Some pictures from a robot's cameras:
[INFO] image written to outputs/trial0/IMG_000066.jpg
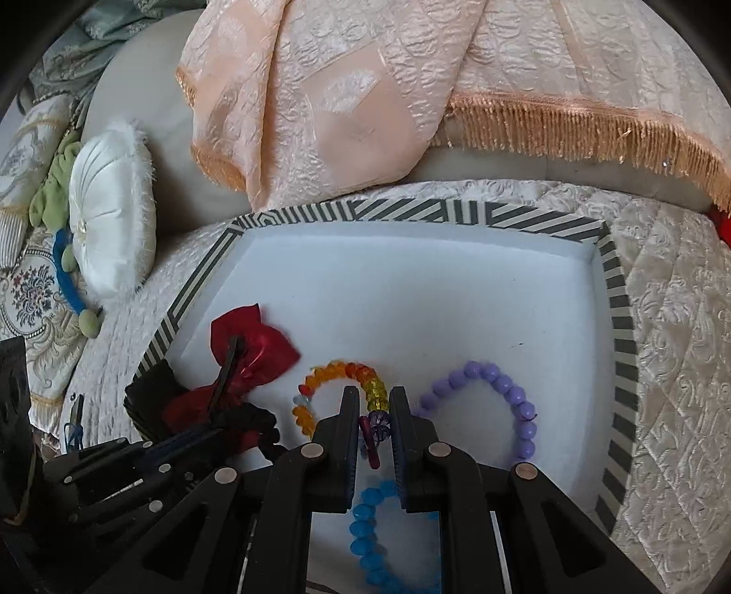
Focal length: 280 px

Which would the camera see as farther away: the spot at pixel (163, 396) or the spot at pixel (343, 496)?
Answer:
the spot at pixel (163, 396)
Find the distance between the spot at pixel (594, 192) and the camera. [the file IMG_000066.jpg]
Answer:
18.3 centimeters
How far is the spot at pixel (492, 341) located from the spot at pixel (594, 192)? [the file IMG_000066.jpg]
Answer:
20.6 centimeters
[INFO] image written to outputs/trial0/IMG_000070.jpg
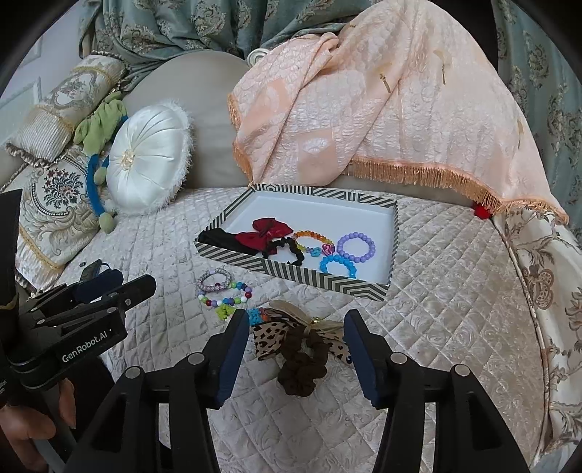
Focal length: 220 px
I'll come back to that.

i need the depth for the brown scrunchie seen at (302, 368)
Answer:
20.5 centimeters
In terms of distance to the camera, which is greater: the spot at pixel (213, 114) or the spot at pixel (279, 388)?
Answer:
the spot at pixel (213, 114)
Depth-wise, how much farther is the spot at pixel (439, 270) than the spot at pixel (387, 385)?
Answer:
24.8 centimeters
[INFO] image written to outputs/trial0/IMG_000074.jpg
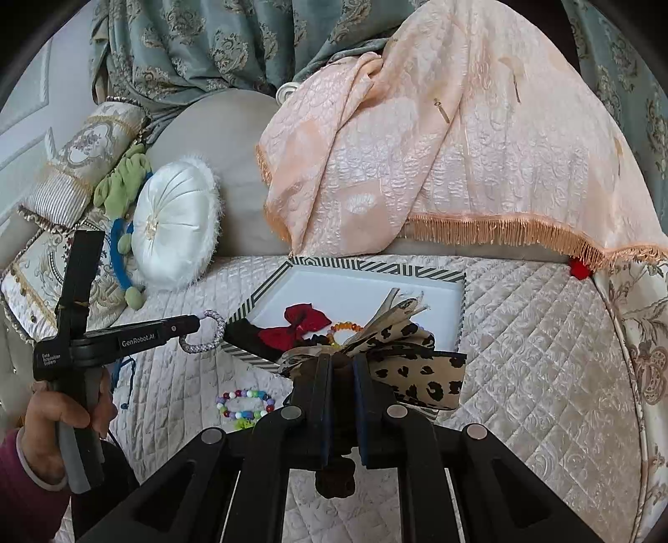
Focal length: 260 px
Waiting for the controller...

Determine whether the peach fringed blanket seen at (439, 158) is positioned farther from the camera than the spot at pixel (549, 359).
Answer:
yes
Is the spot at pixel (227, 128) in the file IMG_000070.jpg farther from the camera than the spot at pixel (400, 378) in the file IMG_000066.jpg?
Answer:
yes
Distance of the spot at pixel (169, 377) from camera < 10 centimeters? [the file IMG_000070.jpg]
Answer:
yes
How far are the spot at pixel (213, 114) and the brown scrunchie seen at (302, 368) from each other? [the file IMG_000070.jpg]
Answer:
67.6 centimeters
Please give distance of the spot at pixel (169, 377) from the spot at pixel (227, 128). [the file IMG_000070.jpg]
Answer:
66.2 centimeters
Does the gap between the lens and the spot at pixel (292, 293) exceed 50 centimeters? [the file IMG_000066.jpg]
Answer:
no
